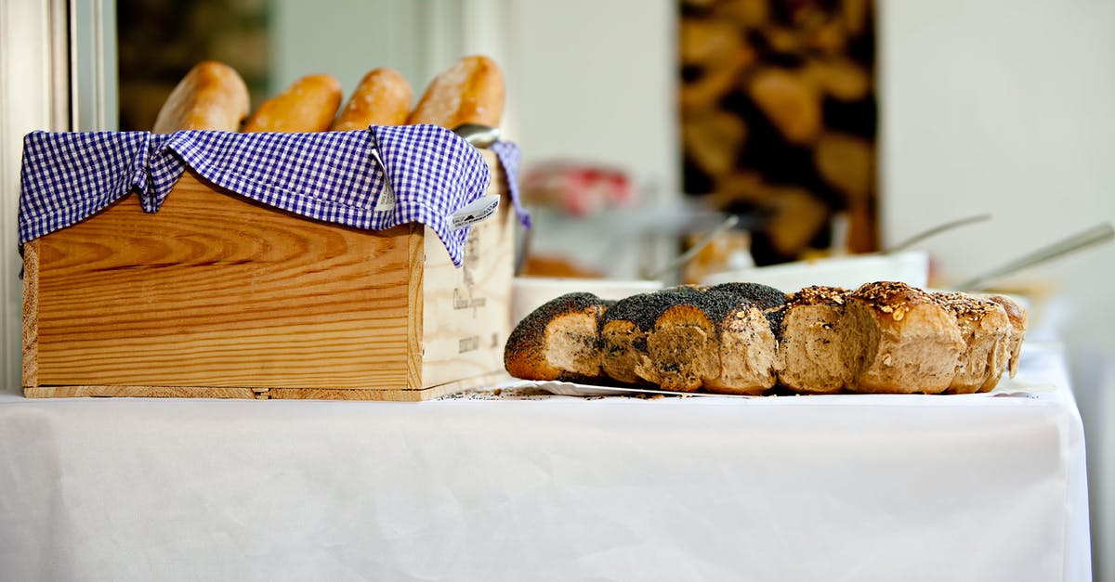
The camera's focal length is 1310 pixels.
[INFO] d(pixel <657, 358>, the baguette at <463, 95>): 301 mm
[INFO] farther one between the baguette at <463, 95> and the blue and white checkered cloth: the baguette
[INFO] the bread in crate observed depth: 913 mm
[INFO] pixel <775, 449> camera depth: 786 mm
[INFO] closest to lens, pixel <462, 99> or pixel <657, 358>: pixel <657, 358>
[INFO] Euclidean distance the bread in crate at <261, 256> to the blue and white checkered cloth at <264, 174>: 57 mm
